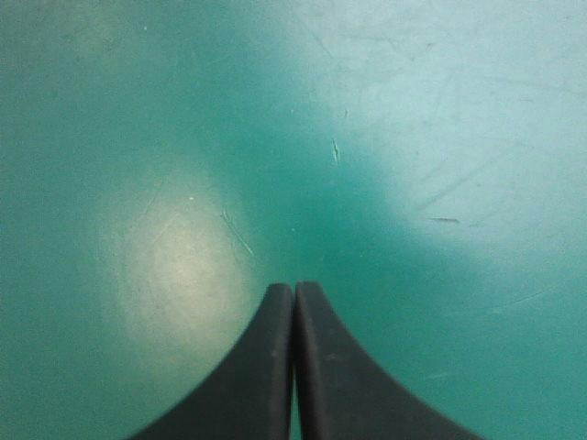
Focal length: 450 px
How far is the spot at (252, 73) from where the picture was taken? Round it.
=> 0.19 m
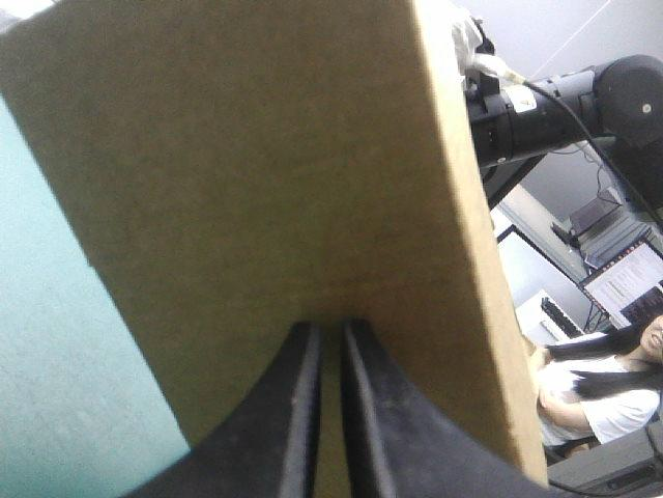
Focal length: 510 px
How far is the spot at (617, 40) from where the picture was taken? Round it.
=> 1.90 m
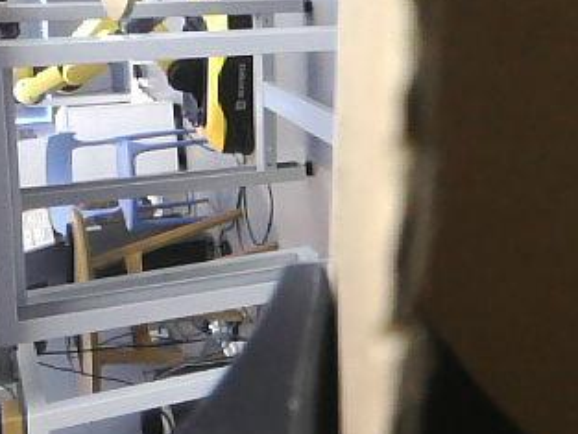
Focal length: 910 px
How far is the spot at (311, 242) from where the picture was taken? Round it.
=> 3.04 m
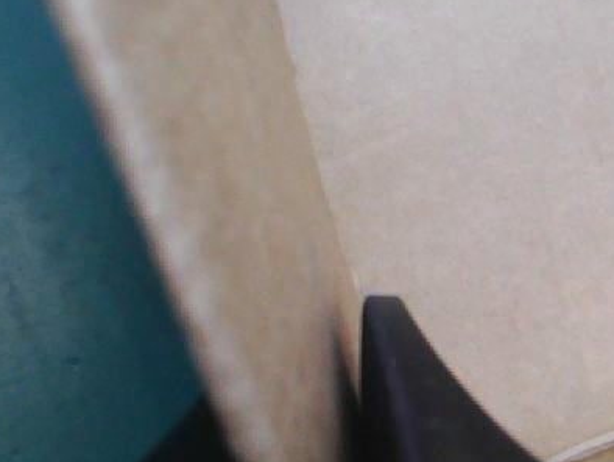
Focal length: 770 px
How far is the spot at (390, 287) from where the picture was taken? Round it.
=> 0.19 m
